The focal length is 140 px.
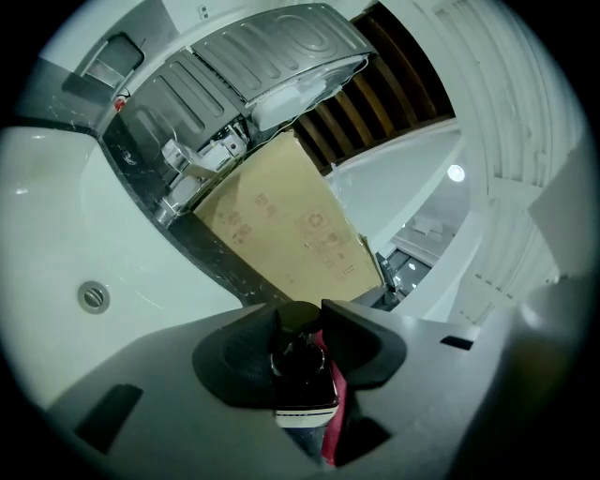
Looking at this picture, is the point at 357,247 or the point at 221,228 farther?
the point at 357,247

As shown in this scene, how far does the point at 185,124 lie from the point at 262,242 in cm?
55.4

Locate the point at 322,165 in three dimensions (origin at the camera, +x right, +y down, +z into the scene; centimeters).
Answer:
(36.8, -105.1, 200.0)

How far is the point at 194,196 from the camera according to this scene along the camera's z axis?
0.216 meters

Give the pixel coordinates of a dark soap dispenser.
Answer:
(303,381)

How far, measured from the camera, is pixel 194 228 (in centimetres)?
24.1

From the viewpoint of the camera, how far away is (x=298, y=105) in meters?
0.585

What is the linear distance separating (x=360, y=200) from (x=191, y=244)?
1082 mm

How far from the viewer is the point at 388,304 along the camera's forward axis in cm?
119.2

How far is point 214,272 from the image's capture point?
0.212 meters

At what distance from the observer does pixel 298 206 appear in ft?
0.976

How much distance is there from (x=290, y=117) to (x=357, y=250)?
0.841m

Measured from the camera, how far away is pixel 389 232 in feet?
2.250

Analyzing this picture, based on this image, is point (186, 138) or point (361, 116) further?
point (361, 116)

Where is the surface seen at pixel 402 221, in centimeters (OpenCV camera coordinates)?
(58.9, -7.3, 68.7)

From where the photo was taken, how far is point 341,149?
5.236ft

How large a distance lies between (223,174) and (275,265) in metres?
0.237
